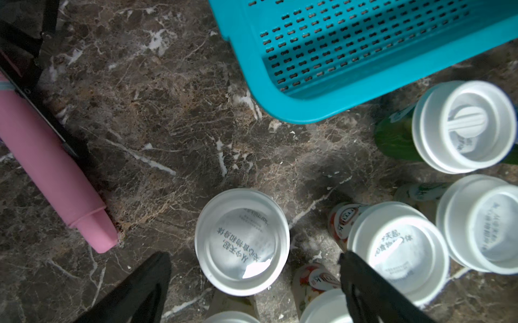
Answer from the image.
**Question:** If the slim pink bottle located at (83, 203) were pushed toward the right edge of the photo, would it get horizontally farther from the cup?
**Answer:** No.

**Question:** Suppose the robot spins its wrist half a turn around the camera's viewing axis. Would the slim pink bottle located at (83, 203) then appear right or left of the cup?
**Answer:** Right.

